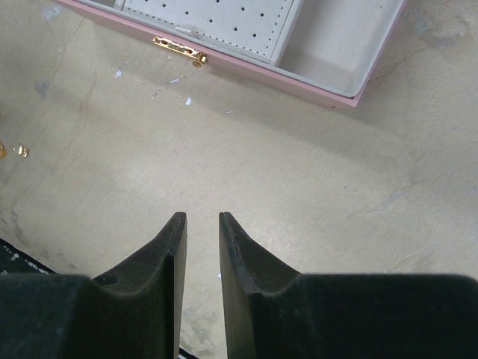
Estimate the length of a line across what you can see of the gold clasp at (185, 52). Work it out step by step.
Real size ≈ 3.8 cm
Endpoints: (153, 36), (206, 63)
Size in pixels = √((206 − 153)² + (63 − 36)²) = 59 px
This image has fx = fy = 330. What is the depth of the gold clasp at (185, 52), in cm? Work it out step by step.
Distance = focal length × real size ÷ size in pixels = 330 × 3.8 ÷ 59 = 21.3 cm
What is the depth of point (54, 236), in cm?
34.9
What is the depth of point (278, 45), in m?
0.190
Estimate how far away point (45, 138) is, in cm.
32.7
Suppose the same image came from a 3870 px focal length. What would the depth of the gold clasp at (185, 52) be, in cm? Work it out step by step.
Distance = focal length × real size ÷ size in pixels = 3870 × 3.8 ÷ 59 = 249.3 cm
